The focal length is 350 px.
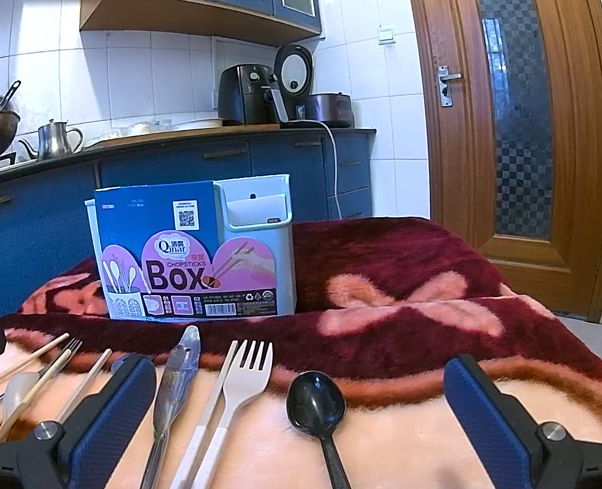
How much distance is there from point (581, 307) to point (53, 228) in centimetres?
182.0

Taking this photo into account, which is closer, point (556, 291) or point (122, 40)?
point (122, 40)

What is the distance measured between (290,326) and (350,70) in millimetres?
1577

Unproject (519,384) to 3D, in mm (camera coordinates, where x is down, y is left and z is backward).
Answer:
(78, -125, -159)

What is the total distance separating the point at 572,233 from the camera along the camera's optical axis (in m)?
1.107

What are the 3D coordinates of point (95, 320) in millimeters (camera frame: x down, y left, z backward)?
(71, 195, -286)

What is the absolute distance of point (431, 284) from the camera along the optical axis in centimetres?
32.8

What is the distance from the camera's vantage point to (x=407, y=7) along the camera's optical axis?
125.6 centimetres

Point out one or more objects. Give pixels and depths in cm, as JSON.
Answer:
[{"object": "white fork", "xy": [246, 380], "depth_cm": 19.6}, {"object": "wooden door", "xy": [508, 90], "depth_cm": 112.0}, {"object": "metal knife", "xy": [167, 409], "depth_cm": 17.0}, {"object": "black spoon", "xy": [326, 426], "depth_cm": 14.8}]

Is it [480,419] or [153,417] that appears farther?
[153,417]

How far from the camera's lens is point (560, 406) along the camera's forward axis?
133 mm

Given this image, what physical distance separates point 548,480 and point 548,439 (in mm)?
13

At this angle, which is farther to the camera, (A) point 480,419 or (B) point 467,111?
(B) point 467,111

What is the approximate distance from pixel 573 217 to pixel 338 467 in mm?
1467

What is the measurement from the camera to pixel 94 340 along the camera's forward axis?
0.817 ft

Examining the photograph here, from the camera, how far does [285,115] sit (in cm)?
124.1

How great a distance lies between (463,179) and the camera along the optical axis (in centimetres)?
134.4

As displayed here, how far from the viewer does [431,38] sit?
1230 millimetres
